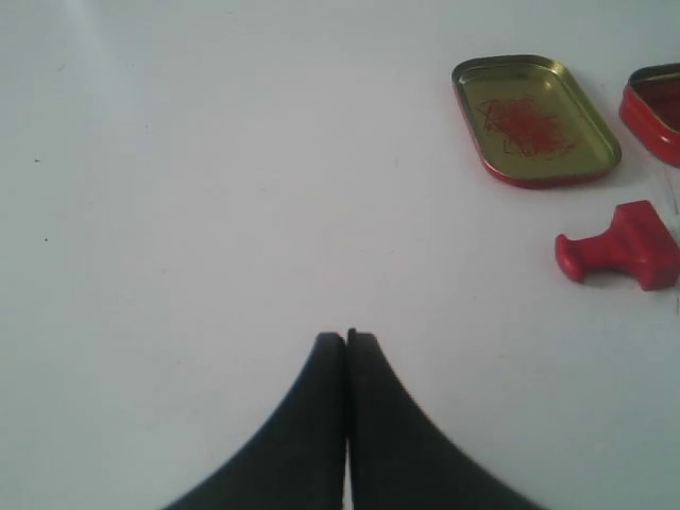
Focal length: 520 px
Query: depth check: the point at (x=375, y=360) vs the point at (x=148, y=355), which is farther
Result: point at (x=148, y=355)
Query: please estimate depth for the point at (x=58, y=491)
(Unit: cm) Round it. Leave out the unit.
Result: 21
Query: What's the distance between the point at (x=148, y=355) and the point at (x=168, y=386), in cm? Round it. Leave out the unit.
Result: 2
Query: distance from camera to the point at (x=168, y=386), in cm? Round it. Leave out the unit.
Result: 24
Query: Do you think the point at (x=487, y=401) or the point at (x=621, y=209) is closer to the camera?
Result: point at (x=487, y=401)
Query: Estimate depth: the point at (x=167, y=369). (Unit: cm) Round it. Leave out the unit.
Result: 24
